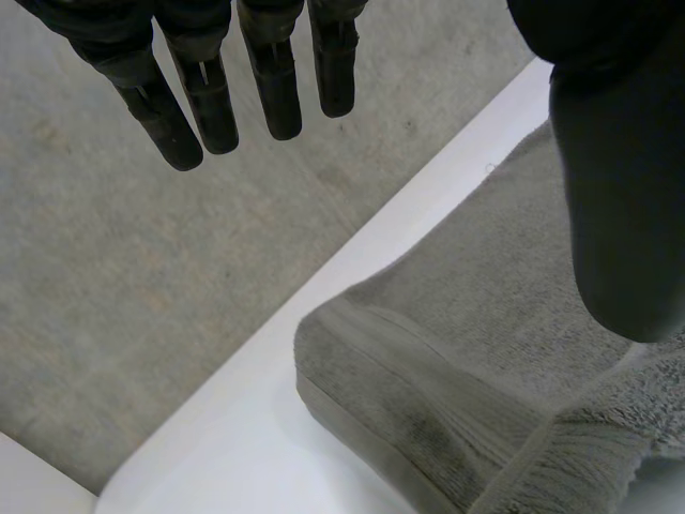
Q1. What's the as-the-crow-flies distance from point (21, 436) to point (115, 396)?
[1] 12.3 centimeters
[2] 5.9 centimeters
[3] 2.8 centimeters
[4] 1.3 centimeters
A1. [1]

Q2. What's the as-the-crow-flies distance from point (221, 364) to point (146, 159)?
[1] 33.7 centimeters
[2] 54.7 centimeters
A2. [1]

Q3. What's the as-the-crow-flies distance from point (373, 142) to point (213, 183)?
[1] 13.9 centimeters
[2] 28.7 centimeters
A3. [2]

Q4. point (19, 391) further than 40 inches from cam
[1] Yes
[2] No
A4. [2]

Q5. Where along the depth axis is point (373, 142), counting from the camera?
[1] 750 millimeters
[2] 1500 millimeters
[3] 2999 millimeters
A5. [1]

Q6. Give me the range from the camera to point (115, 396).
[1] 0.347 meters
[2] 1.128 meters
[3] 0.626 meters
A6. [3]

